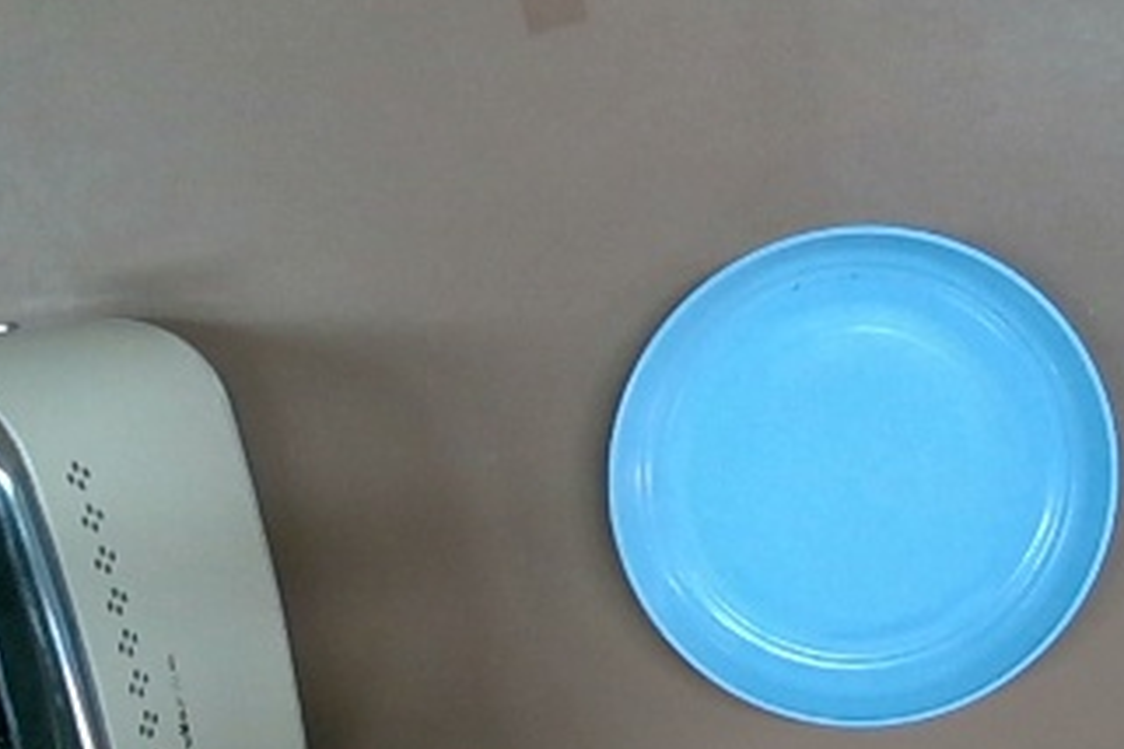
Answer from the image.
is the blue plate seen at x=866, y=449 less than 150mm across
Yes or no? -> no
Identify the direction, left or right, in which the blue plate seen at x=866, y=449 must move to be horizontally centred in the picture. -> left
